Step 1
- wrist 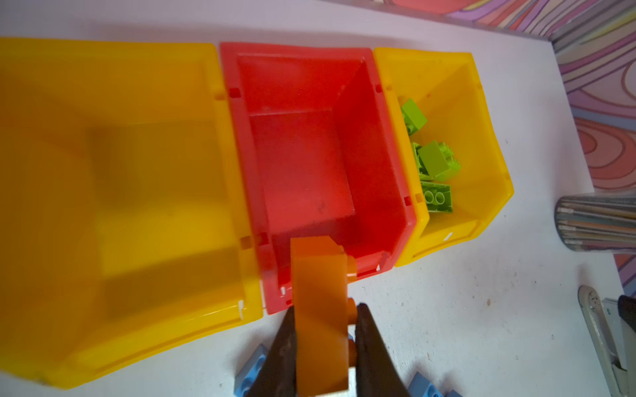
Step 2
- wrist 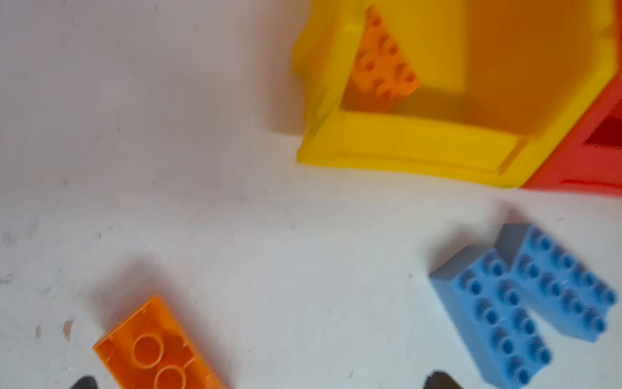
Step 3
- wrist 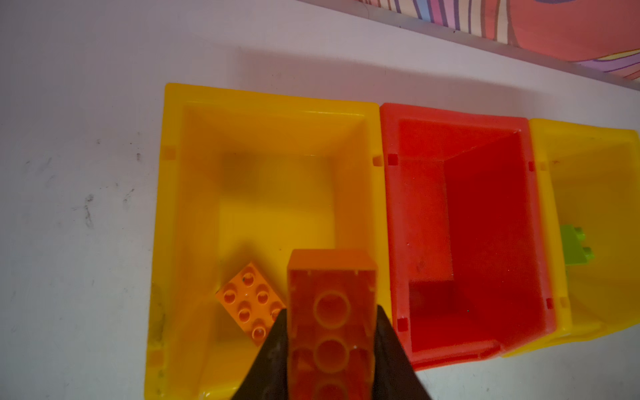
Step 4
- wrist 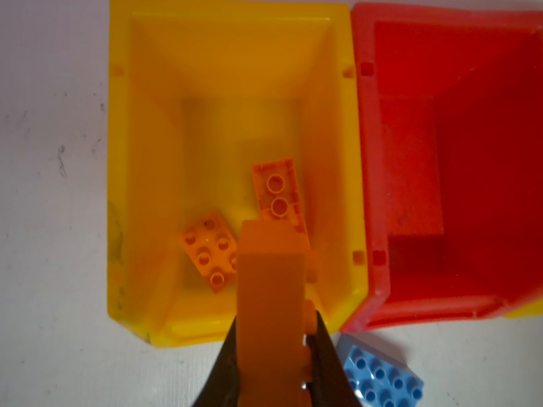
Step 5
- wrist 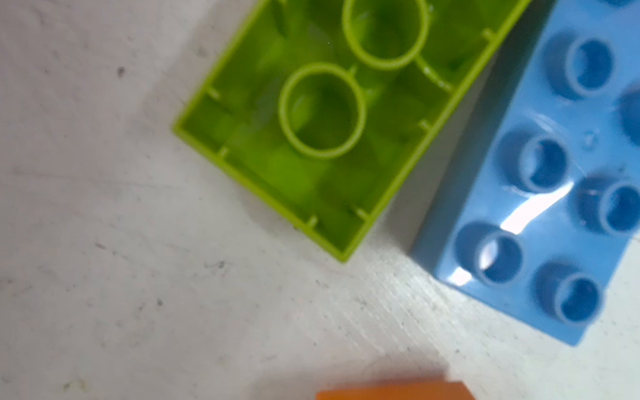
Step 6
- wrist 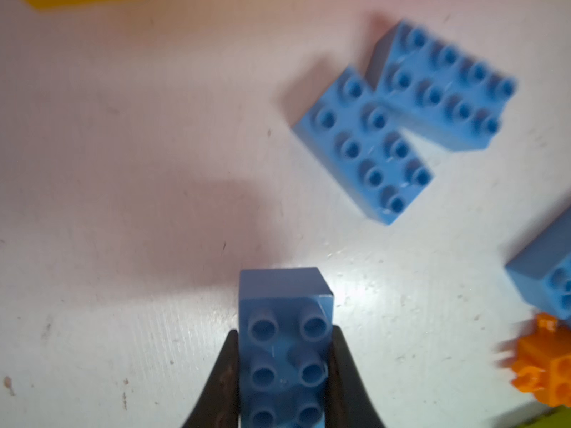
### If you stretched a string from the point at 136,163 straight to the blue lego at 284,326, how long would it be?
9.6 cm.

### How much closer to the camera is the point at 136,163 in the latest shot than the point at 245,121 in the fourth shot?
7.4 cm.

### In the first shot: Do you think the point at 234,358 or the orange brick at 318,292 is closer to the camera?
The orange brick at 318,292.

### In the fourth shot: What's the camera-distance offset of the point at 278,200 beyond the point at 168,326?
3.2 cm.

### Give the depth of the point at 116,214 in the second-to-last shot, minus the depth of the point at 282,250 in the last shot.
-4.0 cm.

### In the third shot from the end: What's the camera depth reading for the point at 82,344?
17.0 cm.

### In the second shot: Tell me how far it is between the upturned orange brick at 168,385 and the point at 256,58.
15.6 cm.

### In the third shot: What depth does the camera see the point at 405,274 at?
13.4 cm.

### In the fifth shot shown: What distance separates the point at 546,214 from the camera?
7.3 cm.

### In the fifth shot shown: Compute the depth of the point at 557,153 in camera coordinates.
7.0 cm.

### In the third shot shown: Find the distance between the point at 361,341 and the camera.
7.0 cm.

